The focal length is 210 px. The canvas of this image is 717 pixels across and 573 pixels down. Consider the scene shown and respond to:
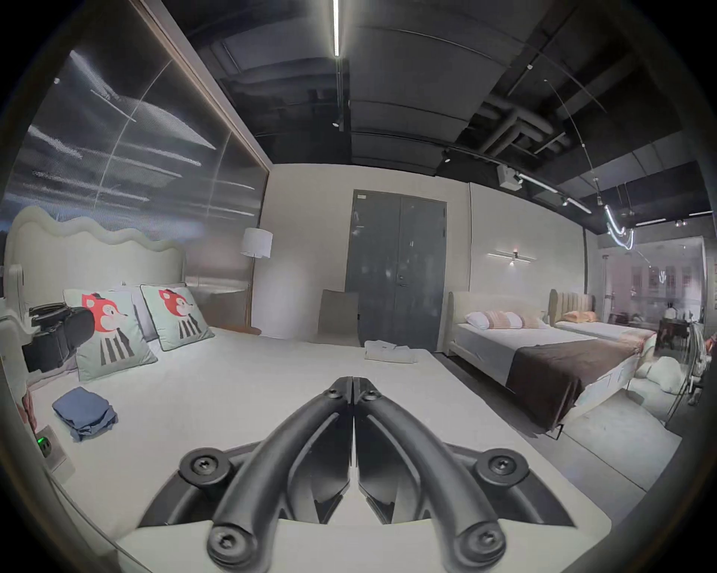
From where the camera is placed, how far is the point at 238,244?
2.393m

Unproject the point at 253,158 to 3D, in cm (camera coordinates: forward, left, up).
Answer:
(234.7, 144.9, 178.0)

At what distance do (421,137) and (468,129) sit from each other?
1.433 meters

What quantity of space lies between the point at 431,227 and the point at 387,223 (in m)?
0.682

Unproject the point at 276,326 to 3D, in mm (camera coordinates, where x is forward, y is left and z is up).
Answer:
(2857, 1164, -558)

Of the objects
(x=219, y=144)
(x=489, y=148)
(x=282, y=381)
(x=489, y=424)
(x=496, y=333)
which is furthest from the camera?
(x=489, y=148)

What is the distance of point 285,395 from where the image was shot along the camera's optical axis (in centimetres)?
66.9

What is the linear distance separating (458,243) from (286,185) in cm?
278.2

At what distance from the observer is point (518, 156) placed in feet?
9.279

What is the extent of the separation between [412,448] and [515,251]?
13.217ft

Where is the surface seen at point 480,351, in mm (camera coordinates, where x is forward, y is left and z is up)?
(2042, -1344, -706)

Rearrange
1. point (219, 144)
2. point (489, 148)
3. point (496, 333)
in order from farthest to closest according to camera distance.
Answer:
point (489, 148) > point (496, 333) > point (219, 144)

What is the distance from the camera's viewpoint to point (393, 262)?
297.0 centimetres

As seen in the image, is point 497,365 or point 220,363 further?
point 497,365

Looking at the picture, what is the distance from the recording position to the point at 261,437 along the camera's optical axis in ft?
1.401

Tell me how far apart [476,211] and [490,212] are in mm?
301

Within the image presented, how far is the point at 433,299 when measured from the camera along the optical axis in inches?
117.97

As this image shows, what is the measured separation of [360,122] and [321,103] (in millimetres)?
1250

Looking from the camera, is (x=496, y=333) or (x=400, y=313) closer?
(x=496, y=333)

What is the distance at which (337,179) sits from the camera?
2928 mm

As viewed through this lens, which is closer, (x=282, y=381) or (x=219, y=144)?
(x=282, y=381)

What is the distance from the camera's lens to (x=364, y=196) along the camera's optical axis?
2.945 metres

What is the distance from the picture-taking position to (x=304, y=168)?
2912 mm
